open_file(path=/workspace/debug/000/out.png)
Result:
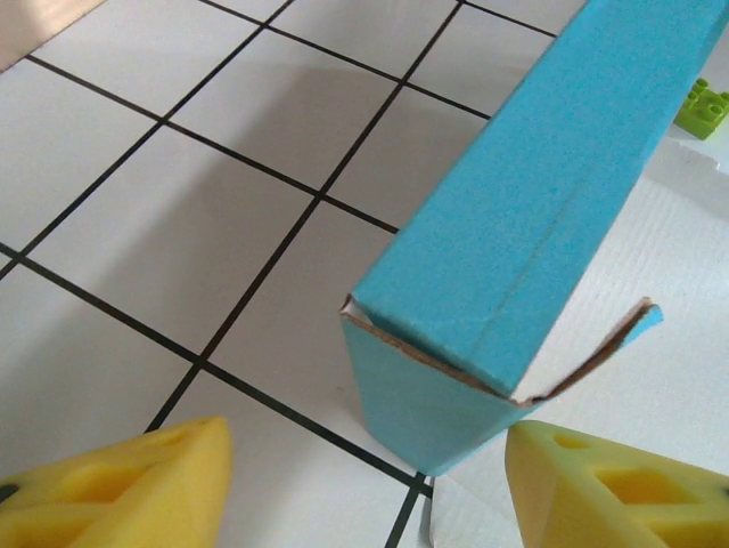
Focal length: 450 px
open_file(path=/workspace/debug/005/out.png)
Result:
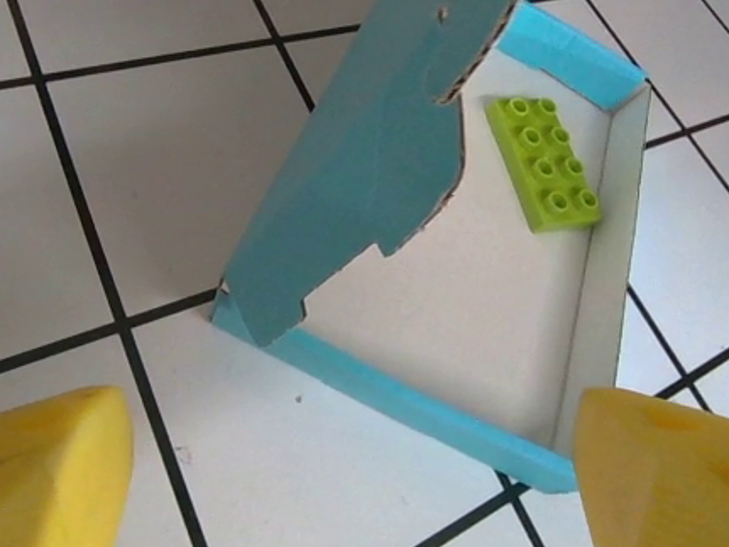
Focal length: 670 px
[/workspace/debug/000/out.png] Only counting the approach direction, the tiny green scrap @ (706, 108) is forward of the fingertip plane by 21 cm.
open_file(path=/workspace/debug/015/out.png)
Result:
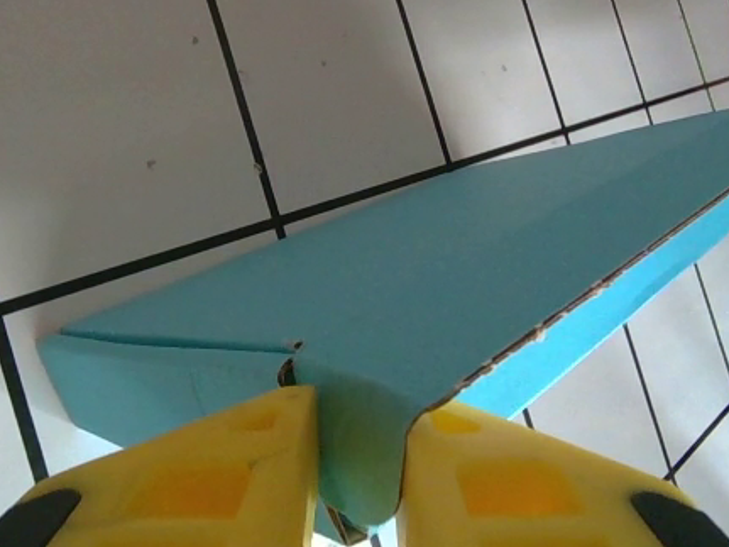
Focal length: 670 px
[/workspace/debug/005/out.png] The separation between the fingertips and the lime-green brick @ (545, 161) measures 22 cm.
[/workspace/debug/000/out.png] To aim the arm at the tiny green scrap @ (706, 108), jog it 20 cm to the right and 4 cm up.
